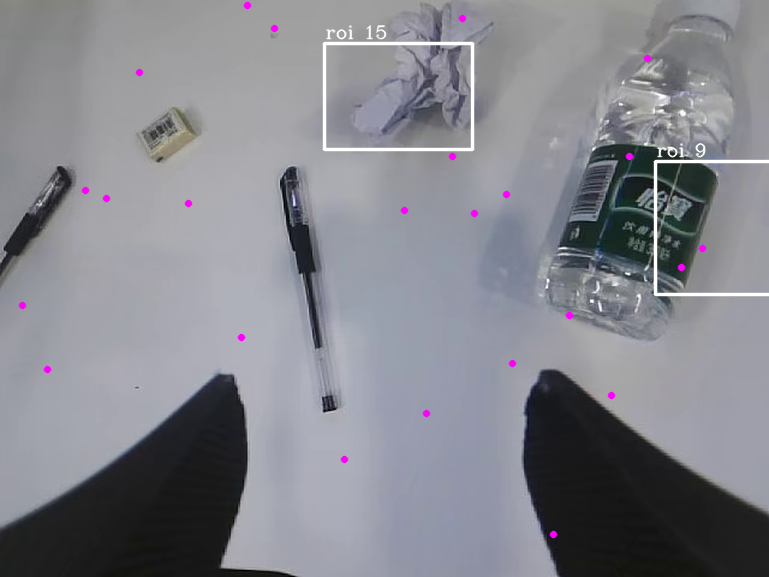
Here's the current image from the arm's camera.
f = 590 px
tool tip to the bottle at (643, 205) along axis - 153 mm.
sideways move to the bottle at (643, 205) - Right by 122 mm.
